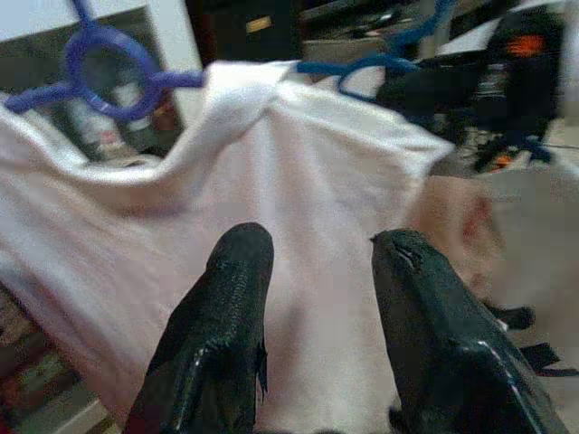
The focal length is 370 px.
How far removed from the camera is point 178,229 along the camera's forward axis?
0.228 m

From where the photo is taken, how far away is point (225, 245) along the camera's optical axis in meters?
0.082

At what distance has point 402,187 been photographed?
189 millimetres

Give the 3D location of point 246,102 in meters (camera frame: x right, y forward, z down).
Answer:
(-0.022, 0.174, -0.054)

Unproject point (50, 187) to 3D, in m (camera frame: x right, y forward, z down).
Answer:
(-0.141, 0.214, -0.017)

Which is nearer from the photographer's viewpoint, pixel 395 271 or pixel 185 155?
pixel 395 271

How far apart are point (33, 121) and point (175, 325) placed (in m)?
0.189

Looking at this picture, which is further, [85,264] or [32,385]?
[32,385]

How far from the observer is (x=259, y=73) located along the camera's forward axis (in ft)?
0.563

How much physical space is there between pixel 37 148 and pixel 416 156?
0.197 meters

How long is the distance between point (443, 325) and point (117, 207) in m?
0.199

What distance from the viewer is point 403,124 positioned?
7.14 inches

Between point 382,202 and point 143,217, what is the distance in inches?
5.48

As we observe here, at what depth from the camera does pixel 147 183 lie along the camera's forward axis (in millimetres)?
188

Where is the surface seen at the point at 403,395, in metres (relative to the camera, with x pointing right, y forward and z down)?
(0.022, 0.072, 0.035)

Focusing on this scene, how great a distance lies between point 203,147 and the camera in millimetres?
181

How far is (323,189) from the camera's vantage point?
0.653ft

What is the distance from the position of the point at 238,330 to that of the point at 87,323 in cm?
27.3

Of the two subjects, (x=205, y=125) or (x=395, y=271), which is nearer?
(x=395, y=271)

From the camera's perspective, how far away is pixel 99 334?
0.289 meters

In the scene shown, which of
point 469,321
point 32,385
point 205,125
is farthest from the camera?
point 32,385

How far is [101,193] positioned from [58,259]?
8.4 cm

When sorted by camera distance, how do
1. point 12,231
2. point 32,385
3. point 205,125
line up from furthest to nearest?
point 32,385 → point 12,231 → point 205,125
